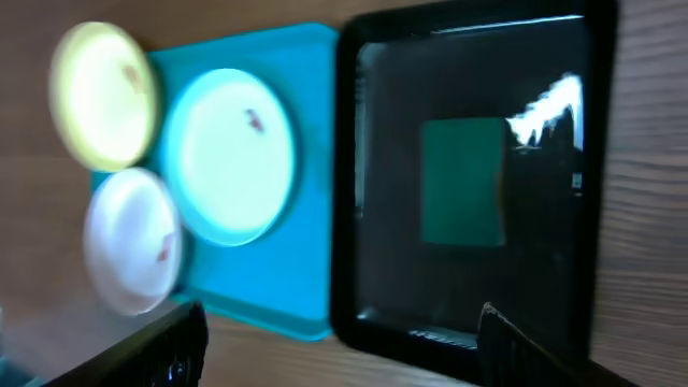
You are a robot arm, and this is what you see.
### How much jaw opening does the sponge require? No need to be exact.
Something like 2 inches.

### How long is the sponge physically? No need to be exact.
Estimated 4 inches.

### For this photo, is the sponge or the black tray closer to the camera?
The sponge is closer.

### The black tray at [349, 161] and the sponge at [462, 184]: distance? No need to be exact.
They're about 4 inches apart.

